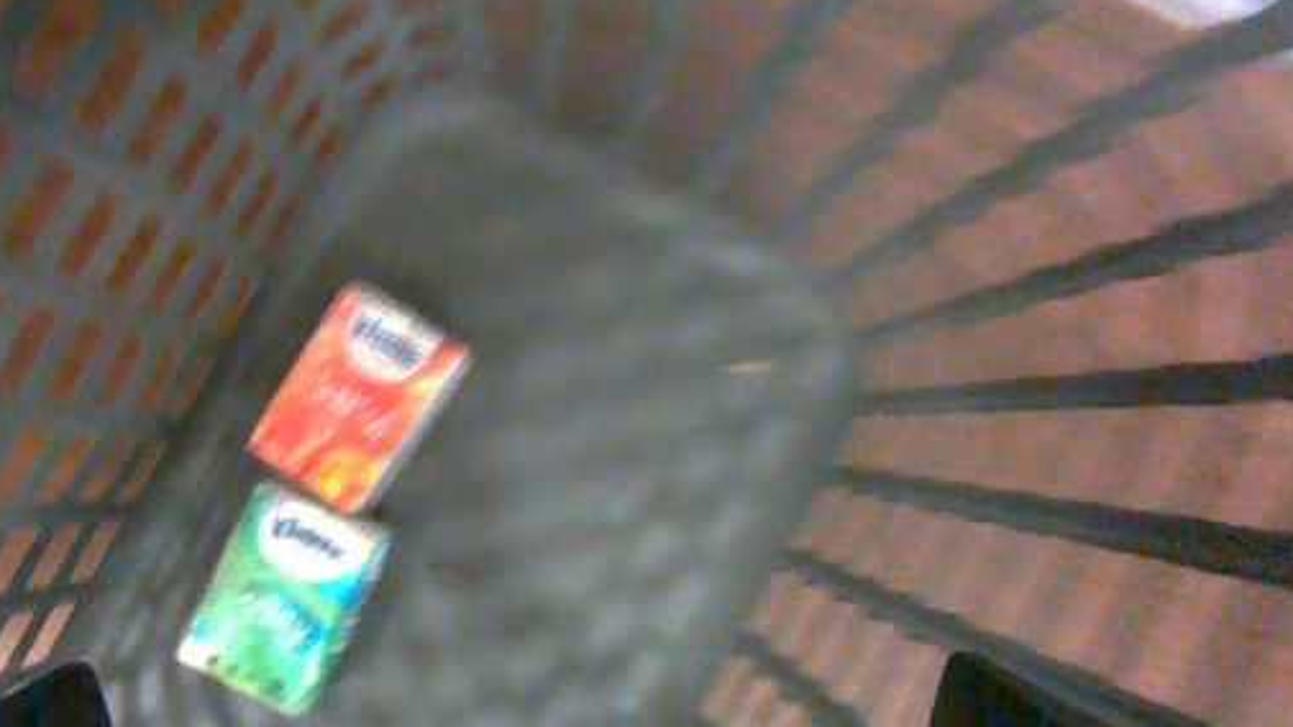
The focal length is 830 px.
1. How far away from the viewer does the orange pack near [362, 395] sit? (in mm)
~312 mm.
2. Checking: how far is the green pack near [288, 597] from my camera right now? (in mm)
~306 mm.
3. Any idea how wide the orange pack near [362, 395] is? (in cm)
~5.4 cm.
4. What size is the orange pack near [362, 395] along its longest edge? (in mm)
~79 mm.
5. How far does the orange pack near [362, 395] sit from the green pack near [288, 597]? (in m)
~0.079 m.
